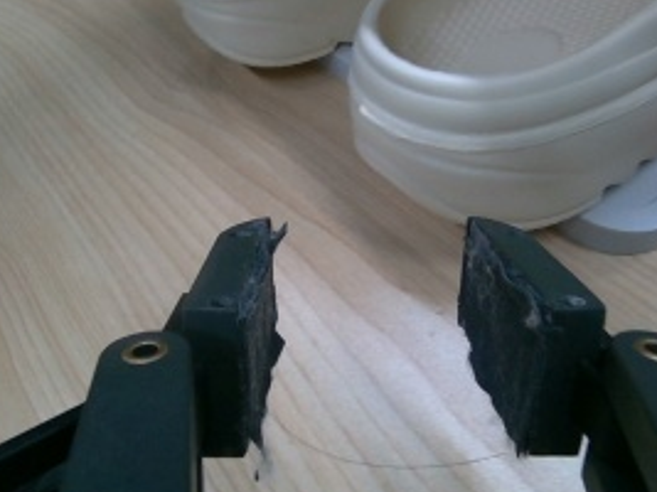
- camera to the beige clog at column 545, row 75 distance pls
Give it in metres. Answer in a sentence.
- The distance from the camera to the beige clog at column 545, row 75 is 0.127 metres.
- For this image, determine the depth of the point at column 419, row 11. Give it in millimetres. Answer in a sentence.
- The depth of the point at column 419, row 11 is 171 millimetres.
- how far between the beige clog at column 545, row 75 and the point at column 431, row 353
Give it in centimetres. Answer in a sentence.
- The distance from the beige clog at column 545, row 75 to the point at column 431, row 353 is 8.5 centimetres.
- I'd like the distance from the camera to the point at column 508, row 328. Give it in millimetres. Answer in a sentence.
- The point at column 508, row 328 lies at roughly 83 millimetres from the camera.
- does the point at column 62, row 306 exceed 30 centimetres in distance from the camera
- No
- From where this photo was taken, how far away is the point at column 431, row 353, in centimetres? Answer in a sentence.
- In camera coordinates, the point at column 431, row 353 has a depth of 16.4 centimetres.
